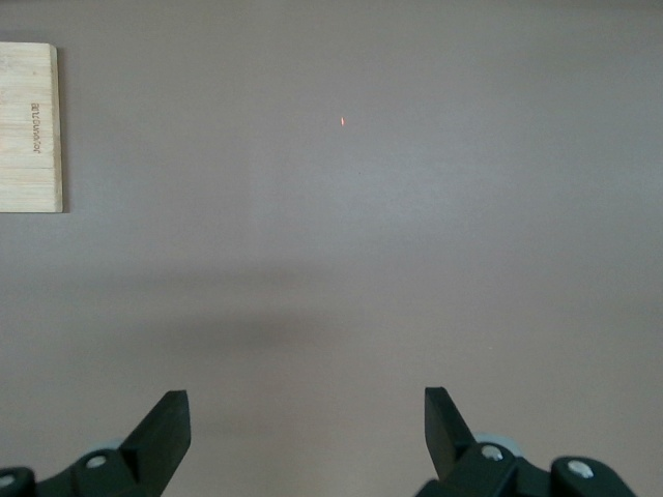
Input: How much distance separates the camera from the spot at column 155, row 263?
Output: approximately 0.605 meters
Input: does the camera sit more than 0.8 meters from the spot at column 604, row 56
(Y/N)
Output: N
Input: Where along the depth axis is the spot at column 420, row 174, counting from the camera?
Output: approximately 0.603 meters
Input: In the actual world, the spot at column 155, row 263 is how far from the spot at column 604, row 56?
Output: approximately 0.743 meters
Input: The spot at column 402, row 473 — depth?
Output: approximately 0.632 meters
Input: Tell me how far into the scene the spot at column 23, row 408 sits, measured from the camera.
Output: approximately 0.615 meters
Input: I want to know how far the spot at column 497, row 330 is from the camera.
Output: approximately 0.620 meters
